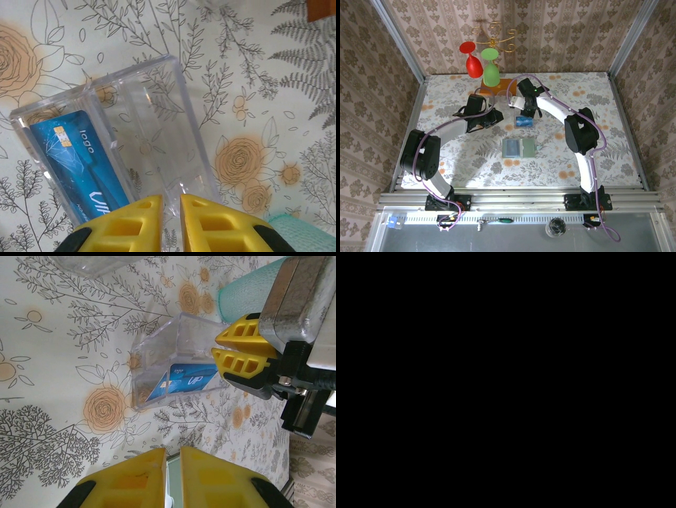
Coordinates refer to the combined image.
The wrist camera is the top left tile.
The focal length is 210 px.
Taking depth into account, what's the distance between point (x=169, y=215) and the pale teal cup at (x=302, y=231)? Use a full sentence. The estimated distance from the pale teal cup at (x=302, y=231) to point (x=169, y=215) is 0.103 m.
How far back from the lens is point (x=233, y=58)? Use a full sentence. From the viewpoint of this photo, point (x=233, y=58) is 0.147 m away.
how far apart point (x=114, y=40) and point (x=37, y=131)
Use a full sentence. The segment joining point (x=114, y=40) and point (x=37, y=131) has a length of 0.068 m.
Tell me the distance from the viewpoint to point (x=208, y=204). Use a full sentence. Seen from the camera, point (x=208, y=204) lies at a depth of 0.078 m.
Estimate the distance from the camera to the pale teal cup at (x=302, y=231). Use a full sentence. The camera is separated from the pale teal cup at (x=302, y=231) by 0.157 m.
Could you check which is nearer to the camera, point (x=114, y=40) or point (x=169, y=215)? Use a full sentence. Comparing point (x=114, y=40) with point (x=169, y=215), the nearer to the camera is point (x=114, y=40).
